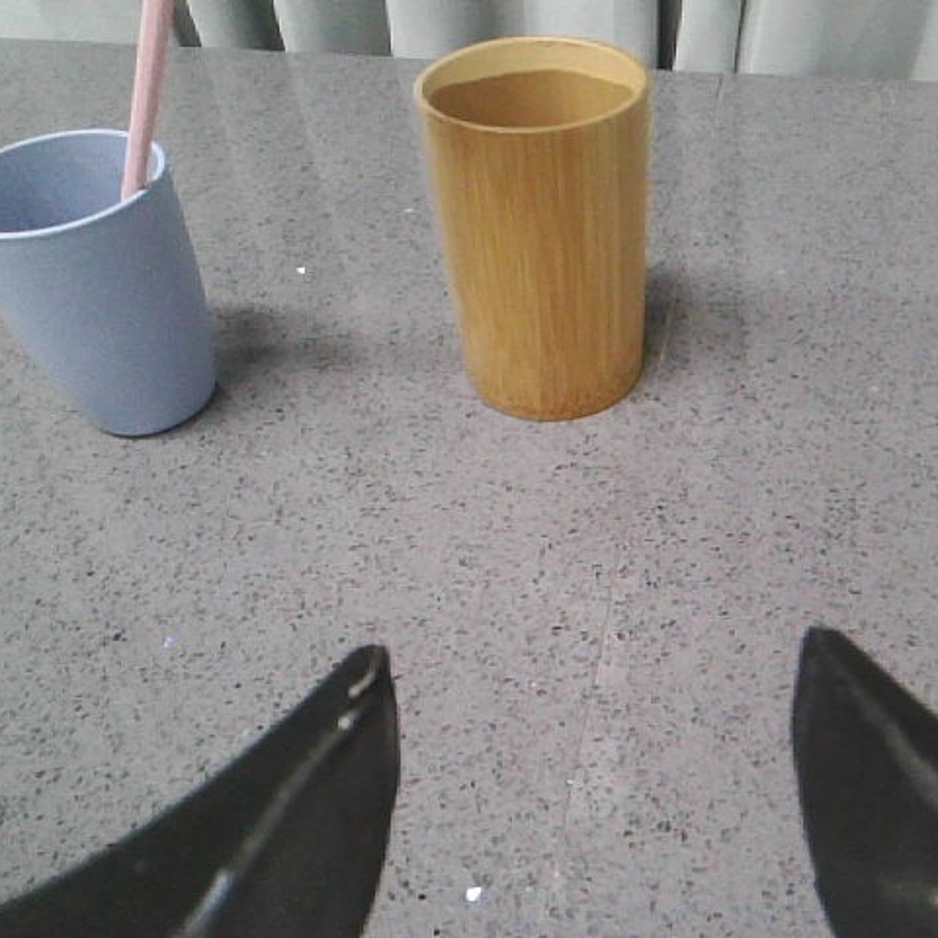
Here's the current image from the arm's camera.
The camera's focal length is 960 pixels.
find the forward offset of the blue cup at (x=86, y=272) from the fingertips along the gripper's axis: Close to 232mm.
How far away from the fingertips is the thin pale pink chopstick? Close to 289mm.
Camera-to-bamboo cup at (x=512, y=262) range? 339mm.
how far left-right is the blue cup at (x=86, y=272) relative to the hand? Best guess: 177mm to the left.
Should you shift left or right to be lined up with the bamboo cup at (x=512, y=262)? I'm going with left.
